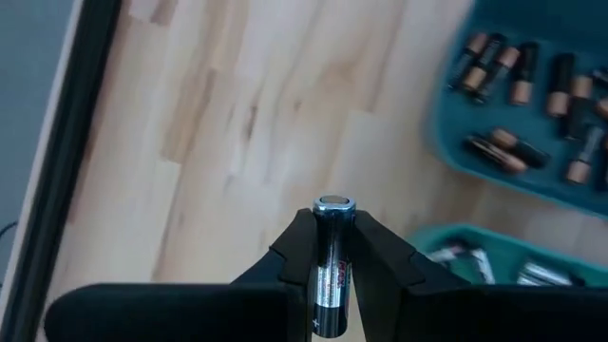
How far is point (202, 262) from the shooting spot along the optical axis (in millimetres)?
283

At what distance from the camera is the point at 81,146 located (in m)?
0.281

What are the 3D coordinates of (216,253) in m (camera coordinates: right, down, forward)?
(-0.083, 0.071, 0.281)

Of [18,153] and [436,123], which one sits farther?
[18,153]

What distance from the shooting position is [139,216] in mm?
285

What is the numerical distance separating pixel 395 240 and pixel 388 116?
0.664 feet

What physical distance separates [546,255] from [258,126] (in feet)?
0.827

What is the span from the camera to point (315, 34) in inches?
10.45

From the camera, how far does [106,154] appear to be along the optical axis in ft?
0.932

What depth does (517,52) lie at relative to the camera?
24.8cm

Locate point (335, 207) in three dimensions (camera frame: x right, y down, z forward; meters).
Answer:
(0.009, 0.010, 0.096)

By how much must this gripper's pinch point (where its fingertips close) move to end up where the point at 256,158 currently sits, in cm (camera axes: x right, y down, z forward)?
(-5.4, -3.4, 16.5)

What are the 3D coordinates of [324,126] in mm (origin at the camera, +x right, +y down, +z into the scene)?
(16, -42, 269)

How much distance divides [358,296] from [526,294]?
2.35 inches

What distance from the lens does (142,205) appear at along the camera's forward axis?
284 mm

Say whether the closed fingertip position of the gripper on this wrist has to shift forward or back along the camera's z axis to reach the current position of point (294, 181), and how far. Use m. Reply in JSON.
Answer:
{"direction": "forward", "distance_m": 0.163}

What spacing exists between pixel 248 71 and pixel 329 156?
10.3cm

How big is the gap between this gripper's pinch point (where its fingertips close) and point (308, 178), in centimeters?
16.4

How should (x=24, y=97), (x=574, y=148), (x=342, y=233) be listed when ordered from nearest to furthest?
(x=342, y=233) → (x=574, y=148) → (x=24, y=97)

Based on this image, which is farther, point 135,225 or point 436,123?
point 135,225

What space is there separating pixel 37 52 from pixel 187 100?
0.493 feet

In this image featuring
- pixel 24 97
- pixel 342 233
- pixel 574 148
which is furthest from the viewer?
pixel 24 97

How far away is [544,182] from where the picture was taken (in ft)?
0.833

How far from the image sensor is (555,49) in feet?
0.811

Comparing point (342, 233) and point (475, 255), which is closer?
point (342, 233)

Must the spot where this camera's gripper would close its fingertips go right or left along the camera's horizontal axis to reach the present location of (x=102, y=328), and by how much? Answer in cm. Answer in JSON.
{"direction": "left", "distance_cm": 3.5}

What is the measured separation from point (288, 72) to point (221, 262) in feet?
0.593
